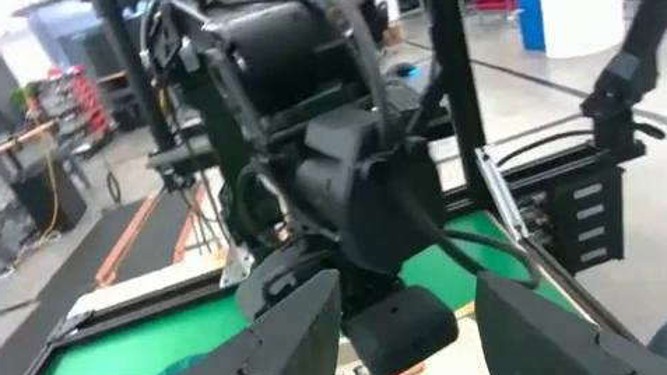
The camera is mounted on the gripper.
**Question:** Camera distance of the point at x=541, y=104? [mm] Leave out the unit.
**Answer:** 3418

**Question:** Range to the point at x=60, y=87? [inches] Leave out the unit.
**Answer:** 195.4

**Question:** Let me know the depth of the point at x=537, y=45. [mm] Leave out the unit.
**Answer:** 4580

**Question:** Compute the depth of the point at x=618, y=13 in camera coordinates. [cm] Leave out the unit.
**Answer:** 385.1

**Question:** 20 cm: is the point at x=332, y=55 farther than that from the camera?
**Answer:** Yep.

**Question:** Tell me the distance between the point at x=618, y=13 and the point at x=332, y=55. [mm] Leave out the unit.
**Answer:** 4623

